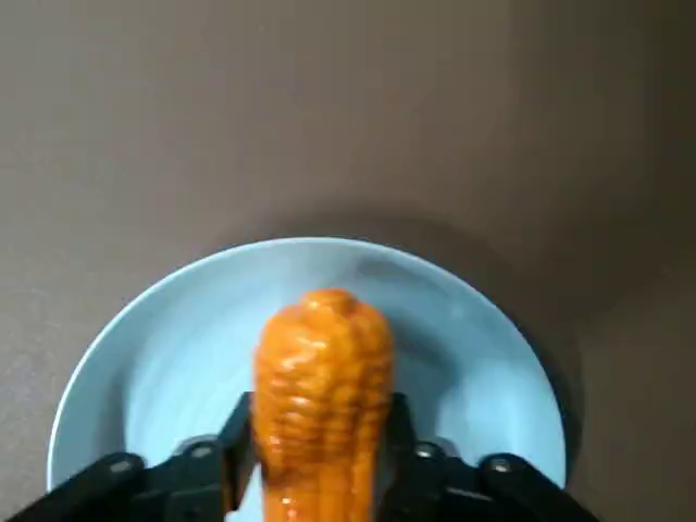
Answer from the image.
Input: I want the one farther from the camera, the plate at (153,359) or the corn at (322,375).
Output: the plate
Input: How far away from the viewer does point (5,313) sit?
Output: 0.153 m
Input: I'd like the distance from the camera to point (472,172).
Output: 0.152 m
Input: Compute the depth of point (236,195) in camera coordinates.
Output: 0.149 m
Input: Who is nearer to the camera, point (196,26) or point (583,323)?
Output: point (196,26)
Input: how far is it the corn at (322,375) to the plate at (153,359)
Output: 0.075 m
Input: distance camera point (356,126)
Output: 0.147 m
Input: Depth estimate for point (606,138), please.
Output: 0.151 m
